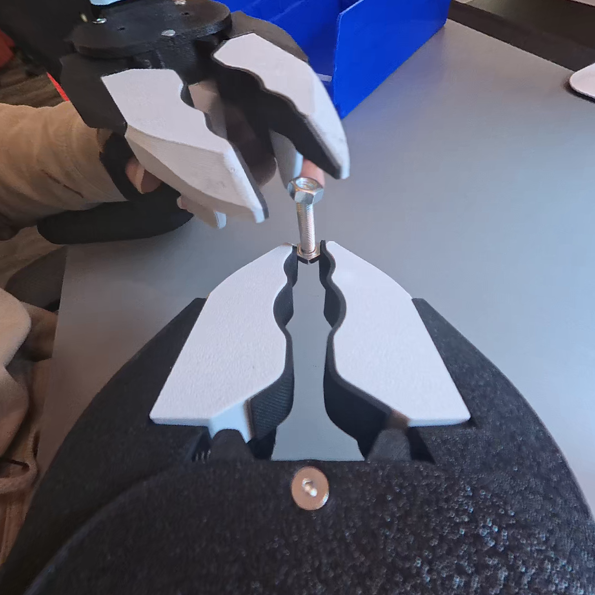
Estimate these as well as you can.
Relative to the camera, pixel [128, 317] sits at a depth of 10.3 inches.
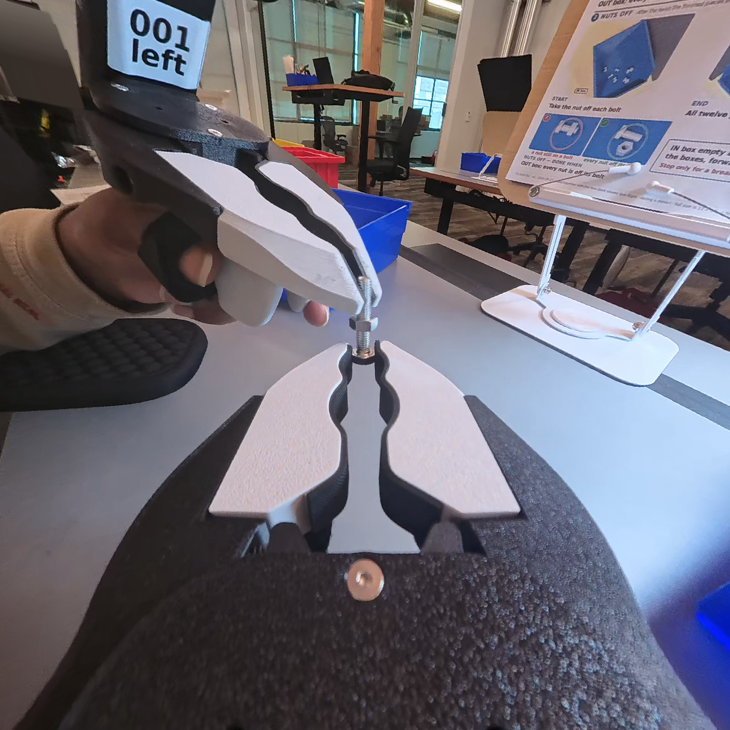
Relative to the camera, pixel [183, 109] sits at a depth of 5.5 inches.
